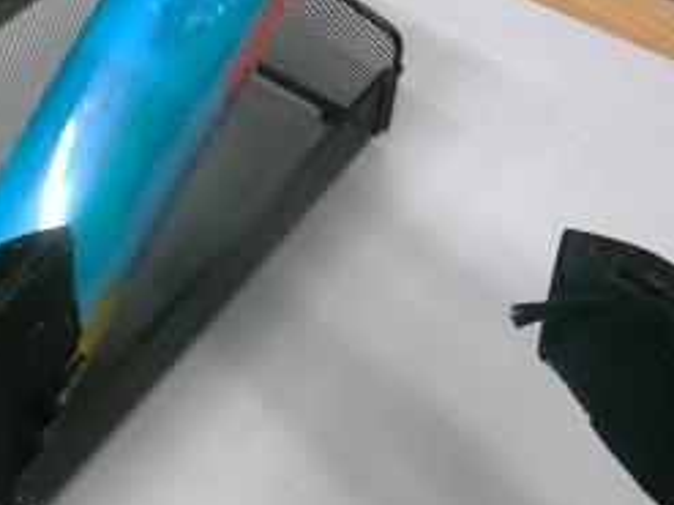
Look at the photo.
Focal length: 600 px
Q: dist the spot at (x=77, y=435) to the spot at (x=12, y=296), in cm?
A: 19.7 cm.
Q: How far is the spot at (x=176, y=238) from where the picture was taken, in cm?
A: 28.5 cm.
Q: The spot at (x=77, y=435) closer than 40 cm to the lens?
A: Yes.
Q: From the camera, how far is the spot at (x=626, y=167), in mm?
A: 306 mm.
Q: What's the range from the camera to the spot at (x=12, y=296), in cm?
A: 6.7 cm.
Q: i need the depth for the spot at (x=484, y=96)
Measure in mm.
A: 326 mm.
